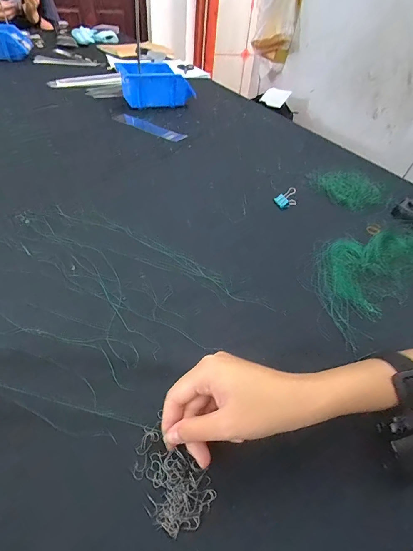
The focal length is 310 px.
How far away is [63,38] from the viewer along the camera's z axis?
1.13 meters

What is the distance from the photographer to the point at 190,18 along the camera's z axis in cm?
193.5

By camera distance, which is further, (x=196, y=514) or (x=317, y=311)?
(x=317, y=311)

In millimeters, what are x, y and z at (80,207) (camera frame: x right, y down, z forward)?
(-192, -103, 472)

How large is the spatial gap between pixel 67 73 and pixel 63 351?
0.96 meters

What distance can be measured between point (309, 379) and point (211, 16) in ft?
7.75

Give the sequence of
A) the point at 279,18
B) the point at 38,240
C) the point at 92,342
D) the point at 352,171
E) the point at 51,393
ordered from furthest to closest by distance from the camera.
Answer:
the point at 279,18 > the point at 352,171 > the point at 38,240 > the point at 92,342 > the point at 51,393

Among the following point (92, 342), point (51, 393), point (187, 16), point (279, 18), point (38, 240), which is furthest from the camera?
point (187, 16)

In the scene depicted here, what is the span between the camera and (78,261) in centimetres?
39.3

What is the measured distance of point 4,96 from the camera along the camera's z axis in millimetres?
759

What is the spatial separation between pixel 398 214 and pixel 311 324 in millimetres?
267

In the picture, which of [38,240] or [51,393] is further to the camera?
[38,240]

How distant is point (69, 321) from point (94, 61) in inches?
39.06

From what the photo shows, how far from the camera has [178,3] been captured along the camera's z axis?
6.194ft

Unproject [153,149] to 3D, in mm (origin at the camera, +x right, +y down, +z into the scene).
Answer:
(-107, -257, 632)

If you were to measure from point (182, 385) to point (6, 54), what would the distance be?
1.17m

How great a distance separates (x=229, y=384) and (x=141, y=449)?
0.10 m

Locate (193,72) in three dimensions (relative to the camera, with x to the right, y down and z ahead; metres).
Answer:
(-0.044, -0.677, 1.034)

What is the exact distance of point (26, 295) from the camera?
1.161 ft

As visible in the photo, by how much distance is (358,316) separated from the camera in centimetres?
36.4

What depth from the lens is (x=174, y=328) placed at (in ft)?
1.11

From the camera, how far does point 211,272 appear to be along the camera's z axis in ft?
1.30
